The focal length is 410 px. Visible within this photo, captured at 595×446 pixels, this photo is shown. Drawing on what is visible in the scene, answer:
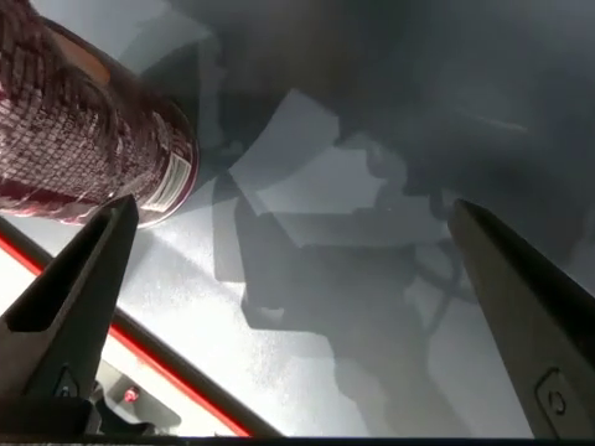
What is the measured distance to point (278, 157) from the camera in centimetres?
21.0

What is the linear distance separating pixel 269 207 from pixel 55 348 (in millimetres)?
143

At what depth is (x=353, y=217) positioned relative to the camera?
0.680 ft

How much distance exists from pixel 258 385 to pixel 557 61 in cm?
22.4

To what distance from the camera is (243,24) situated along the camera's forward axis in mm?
217

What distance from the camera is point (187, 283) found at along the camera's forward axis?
0.20 m

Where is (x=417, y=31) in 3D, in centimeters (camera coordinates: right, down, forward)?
(6.3, -10.1, 21.8)

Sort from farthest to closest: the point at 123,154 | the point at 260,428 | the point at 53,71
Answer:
1. the point at 260,428
2. the point at 123,154
3. the point at 53,71

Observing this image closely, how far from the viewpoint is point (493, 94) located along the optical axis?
0.21 m

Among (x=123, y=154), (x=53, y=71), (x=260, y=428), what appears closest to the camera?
(x=53, y=71)

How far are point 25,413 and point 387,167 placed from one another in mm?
184

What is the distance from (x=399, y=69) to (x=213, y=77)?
3.85 inches

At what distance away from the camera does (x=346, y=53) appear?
0.22 metres

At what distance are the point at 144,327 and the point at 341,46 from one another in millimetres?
179

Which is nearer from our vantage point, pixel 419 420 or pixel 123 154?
pixel 123 154

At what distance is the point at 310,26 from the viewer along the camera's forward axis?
217 mm

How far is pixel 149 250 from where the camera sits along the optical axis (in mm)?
204

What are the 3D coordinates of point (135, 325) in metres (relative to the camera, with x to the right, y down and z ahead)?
(-0.082, 0.052, 0.200)

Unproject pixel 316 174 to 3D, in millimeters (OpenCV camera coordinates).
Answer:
(9, -25, 209)

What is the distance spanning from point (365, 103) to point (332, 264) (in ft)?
0.28

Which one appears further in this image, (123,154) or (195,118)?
(195,118)

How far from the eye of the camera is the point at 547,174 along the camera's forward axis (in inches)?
8.26

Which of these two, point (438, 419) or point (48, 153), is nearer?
point (48, 153)
